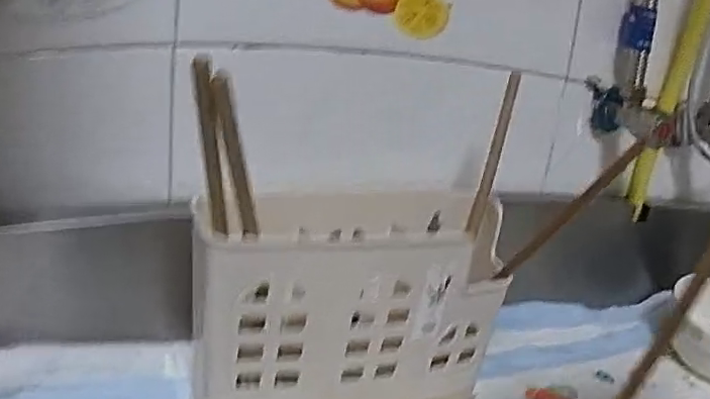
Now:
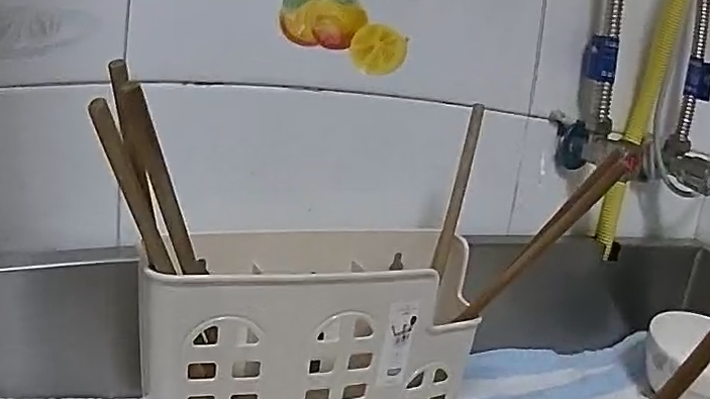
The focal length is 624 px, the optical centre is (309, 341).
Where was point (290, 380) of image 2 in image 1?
[332, 333]
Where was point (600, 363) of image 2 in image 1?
[625, 319]
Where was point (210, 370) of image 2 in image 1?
[259, 323]
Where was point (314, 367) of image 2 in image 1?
[355, 321]
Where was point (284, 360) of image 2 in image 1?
[327, 315]
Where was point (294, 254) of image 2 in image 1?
[338, 213]
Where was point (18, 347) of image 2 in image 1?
[74, 297]
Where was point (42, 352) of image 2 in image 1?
[97, 300]
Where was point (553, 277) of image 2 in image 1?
[584, 235]
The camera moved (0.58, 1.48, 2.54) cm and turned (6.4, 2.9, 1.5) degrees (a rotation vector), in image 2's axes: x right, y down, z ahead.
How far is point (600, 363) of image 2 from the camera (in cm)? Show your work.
Same point in image 1: (625, 319)
Lens distortion: too large to triangulate
Depth ≈ 57.9 cm
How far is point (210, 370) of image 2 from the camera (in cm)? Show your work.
Same point in image 1: (259, 323)
Lens distortion: small
With the camera's turn undone = (259, 323) rotated by (-6.4, -2.9, -1.5) degrees = (227, 395)
Shift in y = 395 - 370 = 25 px
Pixels from centre = 395 - 341 = 54 px
Depth = (focal length · move down - pixels from centre · move ahead) / shift = (624 · 1.48 - 54 · 2.54) / 25 = (923.52 - 137.16) / 25 = 786.36 / 25 = 31.5 cm
